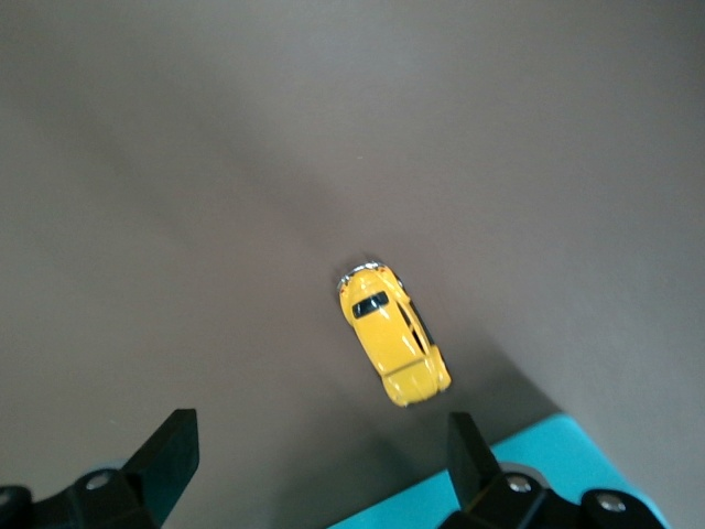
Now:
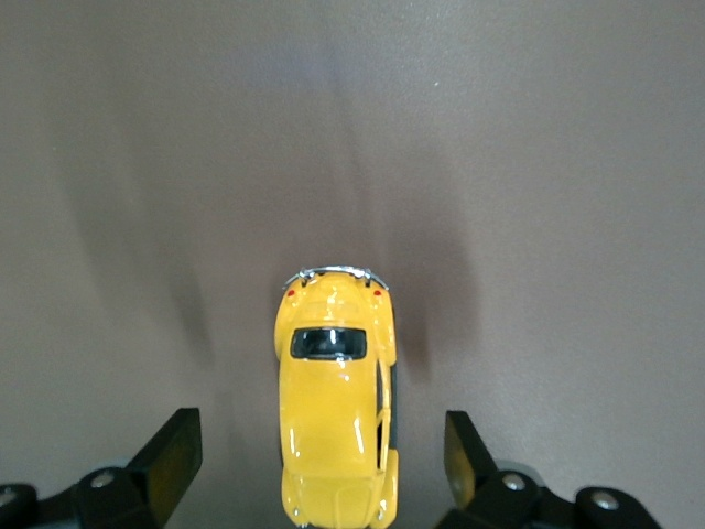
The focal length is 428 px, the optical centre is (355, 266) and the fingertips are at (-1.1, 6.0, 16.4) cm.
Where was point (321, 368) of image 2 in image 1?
[372, 317]
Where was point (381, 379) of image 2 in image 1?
[403, 310]
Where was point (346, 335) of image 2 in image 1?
[377, 297]
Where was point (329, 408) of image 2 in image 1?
[384, 333]
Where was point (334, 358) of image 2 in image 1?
[377, 310]
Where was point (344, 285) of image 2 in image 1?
[365, 275]
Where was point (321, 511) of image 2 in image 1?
[410, 391]
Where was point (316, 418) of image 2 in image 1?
[380, 340]
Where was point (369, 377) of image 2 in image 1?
[396, 311]
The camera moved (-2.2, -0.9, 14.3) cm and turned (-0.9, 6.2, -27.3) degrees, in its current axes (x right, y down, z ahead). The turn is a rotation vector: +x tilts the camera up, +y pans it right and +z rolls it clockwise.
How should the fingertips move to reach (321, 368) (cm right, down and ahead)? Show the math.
Match in image 1: (372, 317)
Lens distortion: small
Without the rotation = (372, 317) rotated by (0.9, -6.2, 27.3) degrees = (304, 302)
Disparity in y = 302 − 368 = -66 px
Pixels from centre = 302 − 266 = 36 px
Depth = (focal length × move down − pixels from centre × move ahead) ÷ disparity = (428 × (-0.9) − 36 × 14.3) ÷ (-66) = (-385.2 − 514.8) ÷ (-66) = -900 ÷ (-66) = 13.6 cm
Right of the camera = (x − centre x) × depth ÷ focal length = (321 − 355) × 13.6 ÷ 428 = -1.1 cm
Down from the camera = (y − centre y) × depth ÷ focal length = (368 − 266) × 13.6 ÷ 428 = 3.2 cm
Offset = (right, down, depth) − fingertips = (-1.1, 3.2, 13.6) − (-1.1, 6.0, 16.4) = (0.0, -2.8, -2.8) cm
Between the fingers? no
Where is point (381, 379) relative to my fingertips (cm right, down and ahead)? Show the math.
Match in image 1: (403, 310)
Lens distortion: small
Without the rotation = (403, 310) rotated by (0.9, -6.2, 27.3) degrees = (334, 310)
Disparity in y = 310 − 379 = -69 px
Pixels from centre = 310 − 266 = 44 px
Depth = (focal length × move down − pixels from centre × move ahead) ÷ disparity = (428 × (-0.9) − 44 × 14.3) ÷ (-69) = (-385.2 − 629.2) ÷ (-69) = -1014.4 ÷ (-69) = 14.7 cm
Right of the camera = (x − centre x) × depth ÷ focal length = (381 − 355) × 14.7 ÷ 428 = 0.9 cm
Down from the camera = (y − centre y) × depth ÷ focal length = (379 − 266) × 14.7 ÷ 428 = 3.9 cm
Offset = (right, down, depth) − fingertips = (0.9, 3.9, 14.7) − (-1.1, 6.0, 16.4) = (2.0, -2.1, -1.7) cm
Between the fingers? no
